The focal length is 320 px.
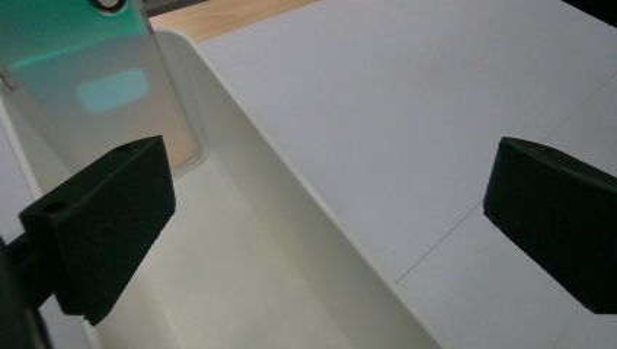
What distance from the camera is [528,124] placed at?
0.32 meters

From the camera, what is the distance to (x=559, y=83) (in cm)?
36.0

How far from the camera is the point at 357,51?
1.153 feet

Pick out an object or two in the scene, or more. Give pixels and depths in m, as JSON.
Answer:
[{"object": "green phone case", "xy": [88, 80], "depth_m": 0.177}]

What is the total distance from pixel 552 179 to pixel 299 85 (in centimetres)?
26.7

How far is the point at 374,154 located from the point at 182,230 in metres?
0.16

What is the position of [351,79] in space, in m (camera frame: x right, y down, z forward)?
(0.044, -0.098, 0.325)

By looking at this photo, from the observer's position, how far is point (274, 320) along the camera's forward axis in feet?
0.63

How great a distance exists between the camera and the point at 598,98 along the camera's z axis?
1.155 feet

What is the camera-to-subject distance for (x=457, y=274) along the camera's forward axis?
0.734 ft

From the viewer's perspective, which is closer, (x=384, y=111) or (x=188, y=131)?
(x=188, y=131)

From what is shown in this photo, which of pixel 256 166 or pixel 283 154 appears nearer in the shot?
pixel 283 154

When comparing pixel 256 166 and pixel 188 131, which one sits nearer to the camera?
pixel 256 166

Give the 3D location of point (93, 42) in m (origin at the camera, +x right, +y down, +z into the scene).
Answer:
(-0.117, -0.072, 0.170)

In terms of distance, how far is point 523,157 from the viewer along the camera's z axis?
0.07 metres

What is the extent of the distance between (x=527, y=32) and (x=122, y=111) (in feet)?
1.58

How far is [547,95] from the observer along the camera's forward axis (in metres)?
0.35

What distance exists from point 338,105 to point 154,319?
0.741 feet
